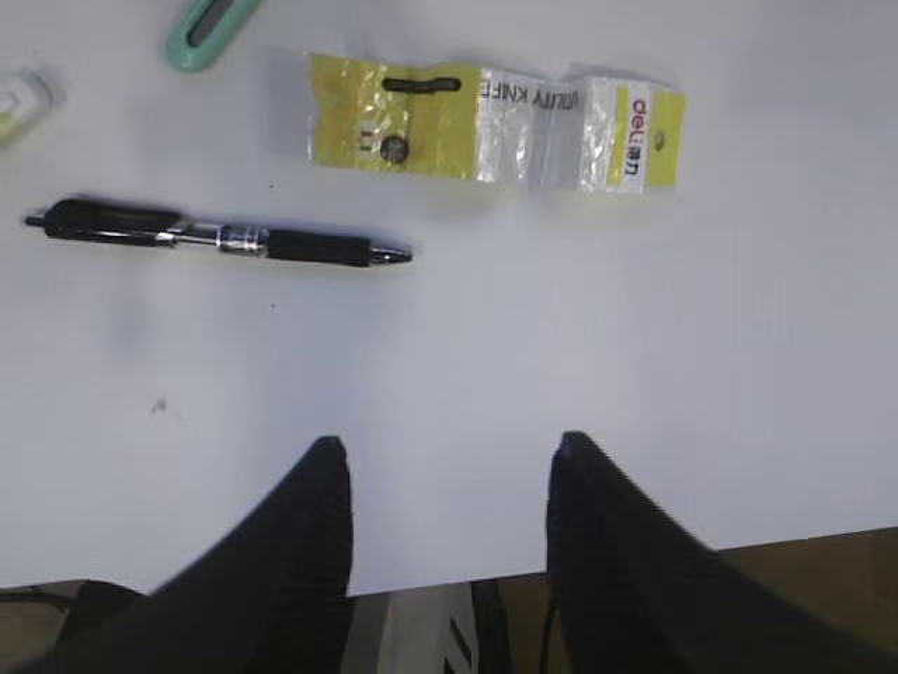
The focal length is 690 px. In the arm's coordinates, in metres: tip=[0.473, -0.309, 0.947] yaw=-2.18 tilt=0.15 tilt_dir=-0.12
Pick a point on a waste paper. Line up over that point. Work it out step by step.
Waste paper: at (491, 118)
Where the gripper would land: (464, 262)
Gap right in the picture ~ 0.010 m
Gap up in the picture ~ 0.054 m
Picture right, in the arm's axes = (cos(yaw), sin(yaw)) = (cos(-2.18), sin(-2.18)) = (-0.572, -0.820)
Picture up, in the arm's axes = (-sin(yaw), cos(yaw)) = (0.820, -0.572)
Move = gap right * picture right + gap up * picture up = 0.010 * (-0.572, -0.820) + 0.054 * (0.820, -0.572) = (0.039, -0.039) m
New position = tip + move = (0.473, -0.309) + (0.039, -0.039) = (0.512, -0.348) m
Length of the move = sqrt(0.039**2 + (-0.039)**2) = 0.055 m
Already lined up (within 0.02 m)? 0.055 >= 0.02, so no
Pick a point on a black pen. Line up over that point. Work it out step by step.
Black pen: at (226, 236)
Where the gripper would land: (464, 262)
Gap right in the picture ~ -0.089 m
Gap up in the picture ~ 0.010 m
Picture right, in the arm's axes = (cos(yaw), sin(yaw)) = (cos(-2.18), sin(-2.18)) = (-0.572, -0.820)
Picture up, in the arm's axes = (-sin(yaw), cos(yaw)) = (0.820, -0.572)
Move = gap right * picture right + gap up * picture up = -0.089 * (-0.572, -0.820) + 0.010 * (0.820, -0.572) = (0.059, 0.067) m
New position = tip + move = (0.473, -0.309) + (0.059, 0.067) = (0.532, -0.242) m
Length of the move = sqrt(0.059**2 + 0.067**2) = 0.089 m
Already lined up (within 0.02 m)? 0.089 >= 0.02, so no
